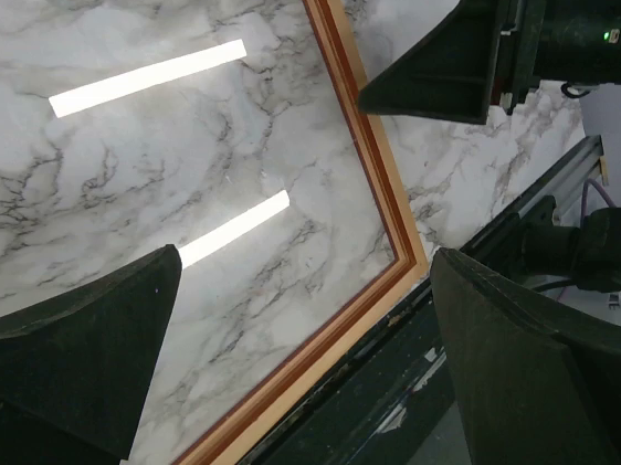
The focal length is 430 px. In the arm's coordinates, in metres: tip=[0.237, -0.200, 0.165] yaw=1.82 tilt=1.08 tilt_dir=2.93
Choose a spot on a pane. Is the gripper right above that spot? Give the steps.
Pane: pixel (77, 193)
Spot straight below the gripper: (157, 243)
Gap right in the image ~ -0.044 m
Gap up in the image ~ 0.029 m
Image right, in the arm's axes = (cos(yaw), sin(yaw)) = (cos(1.82), sin(1.82)) = (-0.247, 0.969)
Image up, in the arm's axes = (-sin(yaw), cos(yaw)) = (-0.969, -0.247)
Move = gap right * image right + gap up * image up = -0.044 * (-0.247, 0.969) + 0.029 * (-0.969, -0.247) = (-0.017, -0.050) m
Target = tip + move = (0.237, -0.200) + (-0.017, -0.050) = (0.220, -0.250) m
Length of the move = sqrt((-0.017)**2 + (-0.050)**2) = 0.053 m
Lined up (within 0.02 m)? 0.053 >= 0.02, so no
